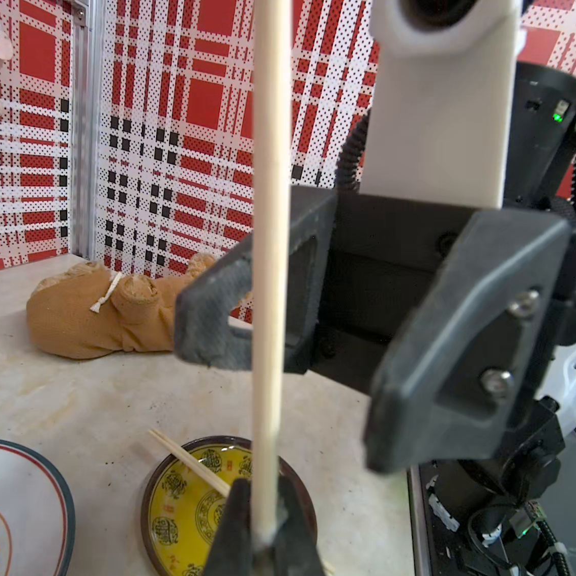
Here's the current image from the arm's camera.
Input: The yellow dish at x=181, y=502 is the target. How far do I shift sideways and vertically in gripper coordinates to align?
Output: 7.0 cm to the left, 19.9 cm down
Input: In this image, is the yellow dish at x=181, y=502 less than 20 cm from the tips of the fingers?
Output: no
